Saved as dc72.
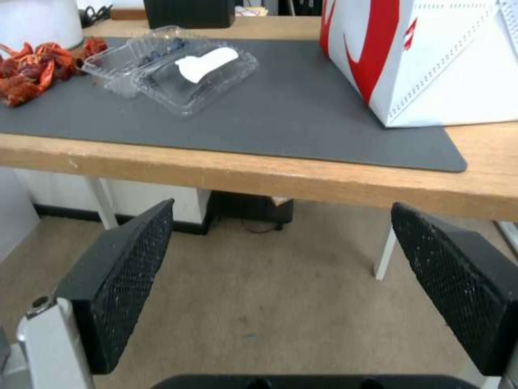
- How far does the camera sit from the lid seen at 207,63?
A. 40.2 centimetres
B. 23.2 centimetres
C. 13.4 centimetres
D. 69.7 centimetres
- A
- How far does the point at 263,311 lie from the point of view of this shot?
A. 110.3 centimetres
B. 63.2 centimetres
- A
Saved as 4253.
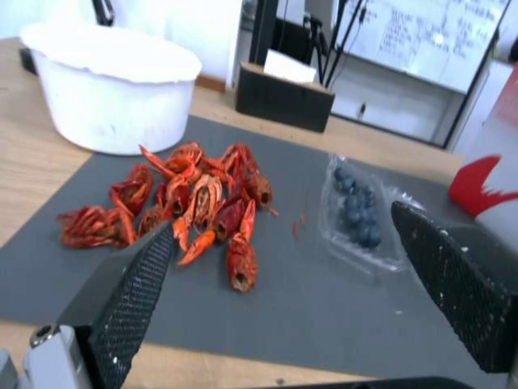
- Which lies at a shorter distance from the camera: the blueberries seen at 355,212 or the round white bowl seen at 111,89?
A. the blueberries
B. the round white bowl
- B
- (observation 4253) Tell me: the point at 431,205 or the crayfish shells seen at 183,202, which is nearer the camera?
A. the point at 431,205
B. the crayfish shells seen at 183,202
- B
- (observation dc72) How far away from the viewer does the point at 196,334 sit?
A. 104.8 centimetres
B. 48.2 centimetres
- A
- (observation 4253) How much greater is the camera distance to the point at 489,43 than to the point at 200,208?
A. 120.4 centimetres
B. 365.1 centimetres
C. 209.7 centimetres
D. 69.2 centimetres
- C
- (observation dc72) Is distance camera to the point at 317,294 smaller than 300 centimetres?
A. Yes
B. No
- A
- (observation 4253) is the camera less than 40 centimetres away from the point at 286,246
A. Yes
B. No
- A
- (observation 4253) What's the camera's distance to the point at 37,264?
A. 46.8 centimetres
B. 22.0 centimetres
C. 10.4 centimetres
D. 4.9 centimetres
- B
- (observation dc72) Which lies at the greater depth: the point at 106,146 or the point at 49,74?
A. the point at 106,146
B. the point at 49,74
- B
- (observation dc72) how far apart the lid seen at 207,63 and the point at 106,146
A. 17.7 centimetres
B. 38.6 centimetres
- A
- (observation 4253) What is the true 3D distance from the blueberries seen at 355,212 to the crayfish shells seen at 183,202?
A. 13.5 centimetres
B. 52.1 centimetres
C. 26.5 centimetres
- C
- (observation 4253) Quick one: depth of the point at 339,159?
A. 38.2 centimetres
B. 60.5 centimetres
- B
